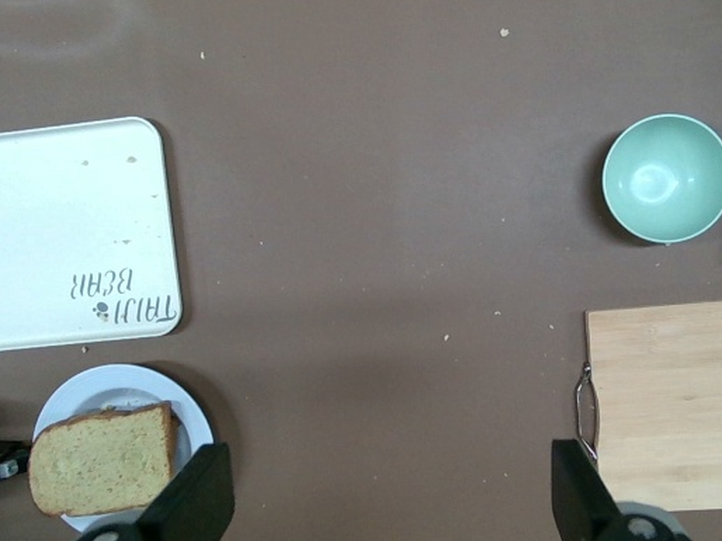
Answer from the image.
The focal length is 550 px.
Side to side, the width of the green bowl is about 13.0 centimetres.
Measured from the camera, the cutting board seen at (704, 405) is 61.0 centimetres away.
